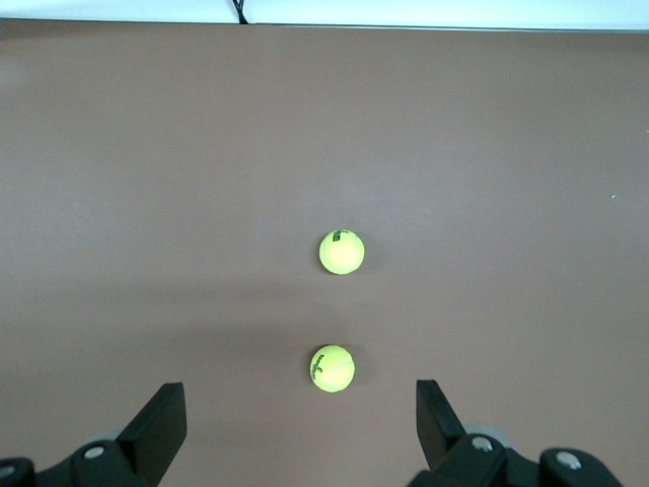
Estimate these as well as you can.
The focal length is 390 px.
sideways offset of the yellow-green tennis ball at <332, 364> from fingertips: 0.9 inches to the right.
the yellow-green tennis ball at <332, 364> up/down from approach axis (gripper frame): 6.4 inches down.
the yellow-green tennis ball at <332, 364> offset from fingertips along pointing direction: 15.5 inches.
